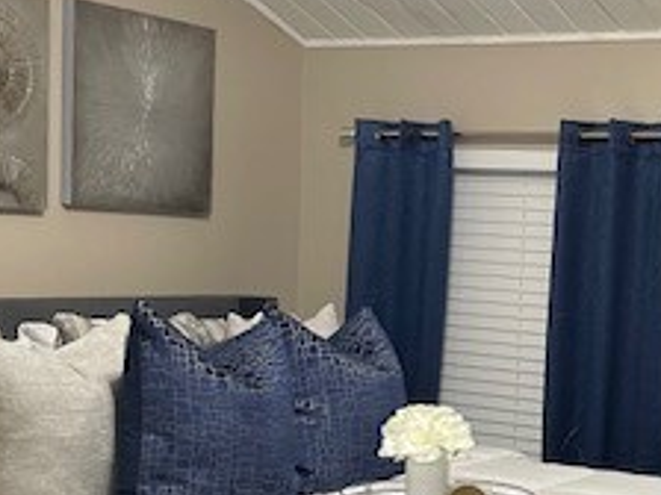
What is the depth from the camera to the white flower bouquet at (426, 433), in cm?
315.2
